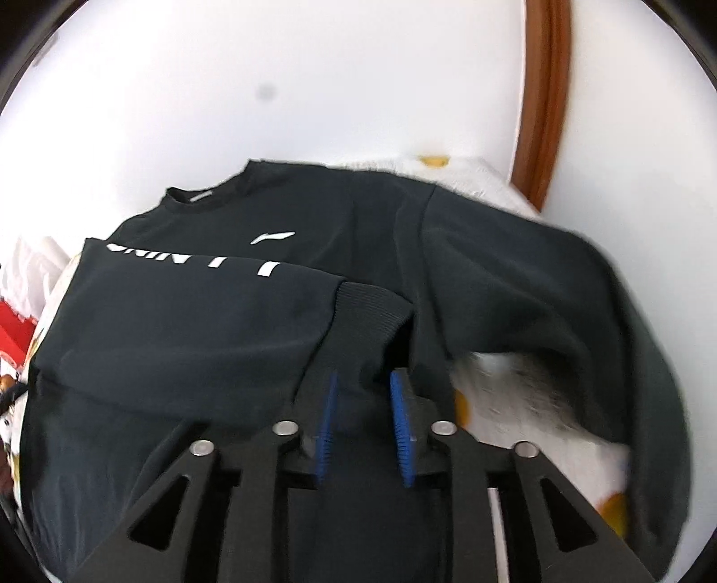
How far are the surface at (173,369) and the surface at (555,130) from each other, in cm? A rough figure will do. 54 centimetres
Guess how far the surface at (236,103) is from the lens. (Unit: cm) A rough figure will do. 27 centimetres
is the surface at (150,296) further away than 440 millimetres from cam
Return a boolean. false
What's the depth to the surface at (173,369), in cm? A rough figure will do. 16 centimetres
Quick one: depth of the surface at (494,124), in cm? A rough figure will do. 33 centimetres
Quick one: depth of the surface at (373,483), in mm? 129 millimetres
